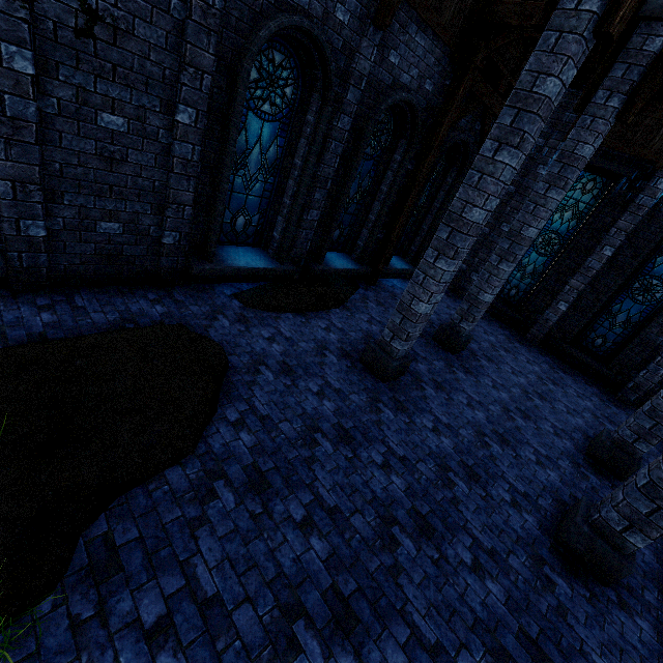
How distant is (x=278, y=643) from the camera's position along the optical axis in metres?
2.71

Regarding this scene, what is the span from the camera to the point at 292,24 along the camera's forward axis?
4926 mm

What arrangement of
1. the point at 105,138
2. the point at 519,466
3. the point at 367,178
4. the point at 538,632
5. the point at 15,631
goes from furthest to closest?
the point at 367,178
the point at 519,466
the point at 105,138
the point at 538,632
the point at 15,631

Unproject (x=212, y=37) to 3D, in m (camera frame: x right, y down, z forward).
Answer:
(-1.64, -4.07, 4.59)

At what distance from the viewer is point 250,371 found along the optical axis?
17.3 ft

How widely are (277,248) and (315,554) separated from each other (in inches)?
237

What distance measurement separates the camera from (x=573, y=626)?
3.74 metres

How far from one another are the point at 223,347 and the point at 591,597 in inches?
238

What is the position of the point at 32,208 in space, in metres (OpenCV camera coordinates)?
(-4.00, -1.64, 4.44)

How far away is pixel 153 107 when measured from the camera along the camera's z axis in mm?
4680

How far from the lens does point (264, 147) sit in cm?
647

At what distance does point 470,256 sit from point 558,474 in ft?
28.5

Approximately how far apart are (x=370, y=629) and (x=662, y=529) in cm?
367

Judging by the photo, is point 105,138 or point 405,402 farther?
point 405,402

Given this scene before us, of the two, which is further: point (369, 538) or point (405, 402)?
point (405, 402)

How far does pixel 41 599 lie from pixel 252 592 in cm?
155

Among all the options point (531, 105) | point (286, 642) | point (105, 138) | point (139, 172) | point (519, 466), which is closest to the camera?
point (286, 642)

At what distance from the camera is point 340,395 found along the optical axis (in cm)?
558

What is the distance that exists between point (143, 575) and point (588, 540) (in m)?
5.23

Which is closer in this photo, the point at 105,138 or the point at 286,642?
the point at 286,642

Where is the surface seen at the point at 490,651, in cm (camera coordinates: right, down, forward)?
(155, 311, 323)

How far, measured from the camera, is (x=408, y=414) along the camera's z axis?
19.1ft

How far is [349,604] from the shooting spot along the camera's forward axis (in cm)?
312
